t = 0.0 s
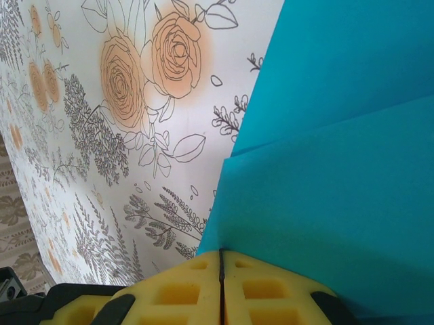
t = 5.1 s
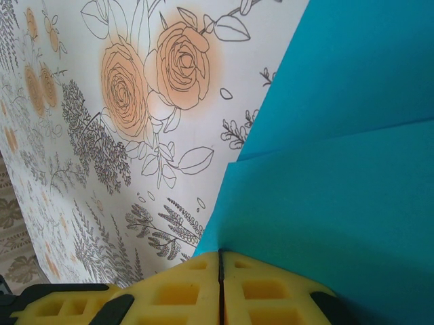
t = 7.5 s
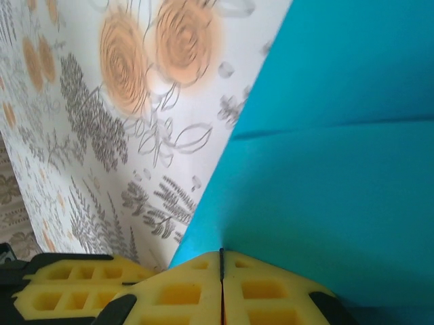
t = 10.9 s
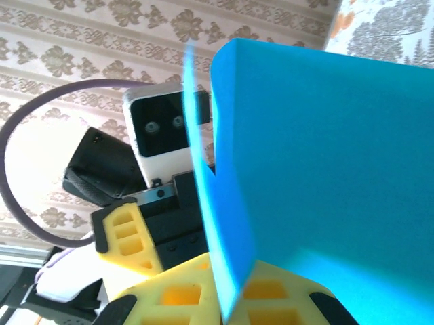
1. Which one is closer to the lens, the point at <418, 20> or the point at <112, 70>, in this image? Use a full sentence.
Of the point at <112, 70> and the point at <418, 20>, the one nearer the lens is the point at <418, 20>.
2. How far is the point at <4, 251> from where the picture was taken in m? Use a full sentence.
In camera coordinates, the point at <4, 251> has a depth of 0.761 meters.
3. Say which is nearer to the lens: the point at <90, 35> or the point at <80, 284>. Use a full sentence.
Of the two, the point at <90, 35> and the point at <80, 284>, the one nearest the camera is the point at <80, 284>.
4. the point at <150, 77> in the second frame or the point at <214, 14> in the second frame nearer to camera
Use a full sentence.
Between the point at <150, 77> in the second frame and the point at <214, 14> in the second frame, the one closer to the camera is the point at <214, 14> in the second frame.
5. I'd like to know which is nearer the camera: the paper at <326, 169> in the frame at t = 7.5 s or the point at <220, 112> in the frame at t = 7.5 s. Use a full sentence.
Of the point at <220, 112> in the frame at t = 7.5 s and the paper at <326, 169> in the frame at t = 7.5 s, the one nearer the lens is the paper at <326, 169> in the frame at t = 7.5 s.
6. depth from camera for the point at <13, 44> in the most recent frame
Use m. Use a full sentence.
The camera sees the point at <13, 44> in the most recent frame at a depth of 0.578 meters.
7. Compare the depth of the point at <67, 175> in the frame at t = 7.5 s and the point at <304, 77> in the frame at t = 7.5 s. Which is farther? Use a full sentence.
From the camera's viewpoint, the farther of the point at <67, 175> in the frame at t = 7.5 s and the point at <304, 77> in the frame at t = 7.5 s is the point at <67, 175> in the frame at t = 7.5 s.
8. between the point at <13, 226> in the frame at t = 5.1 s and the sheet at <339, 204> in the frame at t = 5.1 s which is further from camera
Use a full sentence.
Between the point at <13, 226> in the frame at t = 5.1 s and the sheet at <339, 204> in the frame at t = 5.1 s, the one lying at greater depth is the point at <13, 226> in the frame at t = 5.1 s.
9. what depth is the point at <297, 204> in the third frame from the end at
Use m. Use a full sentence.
From where the picture was taken, the point at <297, 204> in the third frame from the end is about 0.064 meters away.
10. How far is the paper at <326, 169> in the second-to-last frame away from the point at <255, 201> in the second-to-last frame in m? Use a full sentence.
Measured in 3D, the distance from the paper at <326, 169> in the second-to-last frame to the point at <255, 201> in the second-to-last frame is 0.024 meters.
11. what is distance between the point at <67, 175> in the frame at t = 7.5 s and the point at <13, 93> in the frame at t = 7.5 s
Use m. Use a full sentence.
Going straight from the point at <67, 175> in the frame at t = 7.5 s to the point at <13, 93> in the frame at t = 7.5 s covers 0.153 meters.
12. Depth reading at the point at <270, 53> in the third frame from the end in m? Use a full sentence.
The camera sees the point at <270, 53> in the third frame from the end at a depth of 0.061 meters.
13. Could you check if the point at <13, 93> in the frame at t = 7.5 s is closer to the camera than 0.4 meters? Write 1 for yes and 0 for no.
1
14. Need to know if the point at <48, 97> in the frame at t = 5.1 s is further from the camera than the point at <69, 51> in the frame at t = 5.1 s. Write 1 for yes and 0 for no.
1
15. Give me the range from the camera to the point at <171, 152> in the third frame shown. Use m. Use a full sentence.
The depth at the point at <171, 152> in the third frame shown is 0.101 meters.
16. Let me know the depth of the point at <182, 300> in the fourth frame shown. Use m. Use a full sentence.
The z-distance from the camera to the point at <182, 300> in the fourth frame shown is 0.070 meters.
